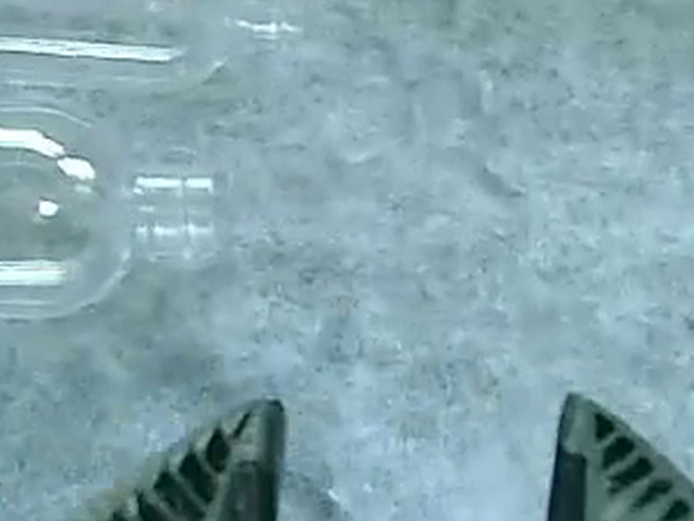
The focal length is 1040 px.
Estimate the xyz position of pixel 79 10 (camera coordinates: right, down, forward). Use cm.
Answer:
(-6.3, -5.9, 24.6)

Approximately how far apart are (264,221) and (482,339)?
0.052 meters

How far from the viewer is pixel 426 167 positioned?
0.756 ft

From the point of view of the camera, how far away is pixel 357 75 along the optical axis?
24.3 centimetres

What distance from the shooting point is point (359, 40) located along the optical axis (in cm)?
24.8

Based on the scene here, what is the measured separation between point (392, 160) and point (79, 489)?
0.095 m

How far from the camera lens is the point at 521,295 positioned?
21.6 cm

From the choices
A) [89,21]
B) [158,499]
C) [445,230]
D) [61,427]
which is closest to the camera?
[158,499]

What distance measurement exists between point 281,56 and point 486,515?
0.115 meters

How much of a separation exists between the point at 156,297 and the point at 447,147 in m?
0.074

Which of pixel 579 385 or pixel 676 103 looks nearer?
pixel 579 385

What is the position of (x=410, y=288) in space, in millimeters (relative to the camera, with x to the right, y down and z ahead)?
(13, 6, 214)

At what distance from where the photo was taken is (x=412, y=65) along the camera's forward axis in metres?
0.246

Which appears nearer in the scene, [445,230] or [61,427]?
[61,427]

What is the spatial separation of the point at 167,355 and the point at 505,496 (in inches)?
2.73

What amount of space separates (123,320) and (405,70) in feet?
0.295

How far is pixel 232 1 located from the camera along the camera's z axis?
25.2 centimetres

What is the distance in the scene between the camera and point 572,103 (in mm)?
244

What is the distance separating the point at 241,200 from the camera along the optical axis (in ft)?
0.728

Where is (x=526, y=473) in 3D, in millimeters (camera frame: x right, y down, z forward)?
(34, 40, 196)

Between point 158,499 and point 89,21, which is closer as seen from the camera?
point 158,499

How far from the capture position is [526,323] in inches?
8.36

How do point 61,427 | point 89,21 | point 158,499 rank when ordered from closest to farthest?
point 158,499
point 61,427
point 89,21
